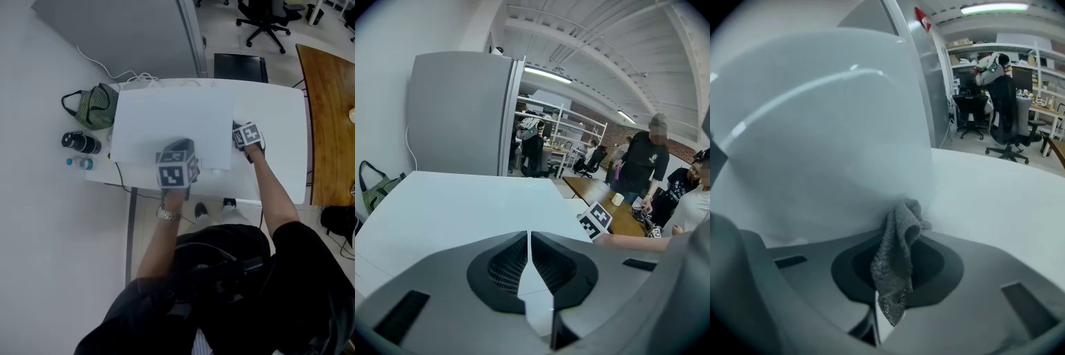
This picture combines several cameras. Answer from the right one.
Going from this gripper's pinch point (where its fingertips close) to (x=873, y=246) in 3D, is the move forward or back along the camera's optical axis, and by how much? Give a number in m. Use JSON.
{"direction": "back", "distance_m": 0.033}

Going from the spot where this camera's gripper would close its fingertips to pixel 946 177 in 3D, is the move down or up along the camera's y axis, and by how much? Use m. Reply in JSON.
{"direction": "up", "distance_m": 0.051}

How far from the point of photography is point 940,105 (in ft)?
1.53

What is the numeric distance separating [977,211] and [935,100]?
1.645 ft

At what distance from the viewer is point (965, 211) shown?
0.17 meters

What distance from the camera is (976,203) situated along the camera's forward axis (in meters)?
0.17

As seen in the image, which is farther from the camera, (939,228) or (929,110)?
(929,110)

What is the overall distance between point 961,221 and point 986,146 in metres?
2.00

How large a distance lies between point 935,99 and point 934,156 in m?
0.32

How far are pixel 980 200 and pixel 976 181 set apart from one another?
5.6 centimetres

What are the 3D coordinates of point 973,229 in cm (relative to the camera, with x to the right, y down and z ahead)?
(14.9, 9.4, 13.8)

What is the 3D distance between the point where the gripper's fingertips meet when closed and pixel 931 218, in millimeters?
116

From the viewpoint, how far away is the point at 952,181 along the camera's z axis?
225mm

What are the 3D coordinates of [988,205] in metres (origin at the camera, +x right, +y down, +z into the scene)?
(0.200, 0.058, 0.150)

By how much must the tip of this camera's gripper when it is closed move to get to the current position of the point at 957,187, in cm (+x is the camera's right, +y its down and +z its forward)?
(15.5, -2.8, 10.2)

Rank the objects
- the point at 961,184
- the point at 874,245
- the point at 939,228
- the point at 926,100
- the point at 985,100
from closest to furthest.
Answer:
the point at 874,245 < the point at 939,228 < the point at 961,184 < the point at 926,100 < the point at 985,100

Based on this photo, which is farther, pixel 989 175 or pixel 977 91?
pixel 977 91

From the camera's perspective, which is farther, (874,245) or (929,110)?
(929,110)

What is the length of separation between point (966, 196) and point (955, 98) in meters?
1.81

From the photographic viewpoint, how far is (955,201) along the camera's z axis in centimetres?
19.0

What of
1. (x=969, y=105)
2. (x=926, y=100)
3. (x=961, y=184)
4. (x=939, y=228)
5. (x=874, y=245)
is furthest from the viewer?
(x=969, y=105)

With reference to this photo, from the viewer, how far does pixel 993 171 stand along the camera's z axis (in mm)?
191

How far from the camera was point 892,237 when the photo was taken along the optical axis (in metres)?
0.09

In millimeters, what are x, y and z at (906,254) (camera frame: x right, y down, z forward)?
(15, 65, 75)

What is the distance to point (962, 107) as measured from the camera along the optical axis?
1.24m

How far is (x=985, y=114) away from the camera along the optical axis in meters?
1.09

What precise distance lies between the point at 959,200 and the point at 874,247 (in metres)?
0.20
